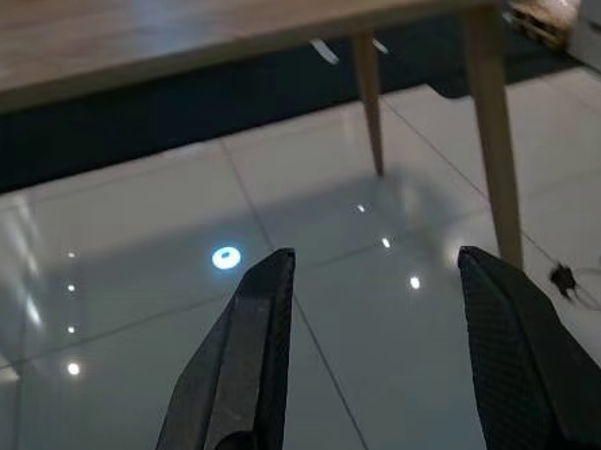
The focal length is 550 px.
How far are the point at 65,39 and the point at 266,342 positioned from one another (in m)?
0.449

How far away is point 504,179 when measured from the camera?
75.7 cm

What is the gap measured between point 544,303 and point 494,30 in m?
0.629

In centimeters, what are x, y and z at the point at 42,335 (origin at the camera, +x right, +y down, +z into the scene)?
(-49.3, 21.1, 108.2)

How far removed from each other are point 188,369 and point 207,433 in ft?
0.052

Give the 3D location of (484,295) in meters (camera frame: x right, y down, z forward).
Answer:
(0.031, 0.012, 0.092)

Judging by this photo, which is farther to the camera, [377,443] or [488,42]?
[377,443]

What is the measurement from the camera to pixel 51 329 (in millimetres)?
1095

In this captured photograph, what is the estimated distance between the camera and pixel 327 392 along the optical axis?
94.1 cm

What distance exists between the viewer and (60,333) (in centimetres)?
108.4

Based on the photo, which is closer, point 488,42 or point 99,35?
point 99,35

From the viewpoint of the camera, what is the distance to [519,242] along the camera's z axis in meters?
0.846

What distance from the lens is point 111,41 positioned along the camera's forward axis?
439mm

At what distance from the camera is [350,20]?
0.443 meters

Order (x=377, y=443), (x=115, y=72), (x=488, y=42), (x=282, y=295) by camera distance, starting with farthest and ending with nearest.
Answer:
(x=377, y=443)
(x=488, y=42)
(x=115, y=72)
(x=282, y=295)

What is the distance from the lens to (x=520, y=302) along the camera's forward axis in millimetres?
83

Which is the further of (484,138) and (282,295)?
(484,138)

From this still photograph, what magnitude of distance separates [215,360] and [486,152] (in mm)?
732

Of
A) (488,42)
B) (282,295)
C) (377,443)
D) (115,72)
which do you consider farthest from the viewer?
(377,443)

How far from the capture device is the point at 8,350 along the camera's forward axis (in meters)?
1.064

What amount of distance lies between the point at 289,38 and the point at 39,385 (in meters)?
0.841

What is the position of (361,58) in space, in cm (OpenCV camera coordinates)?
(12.5, -34.1, 111.0)
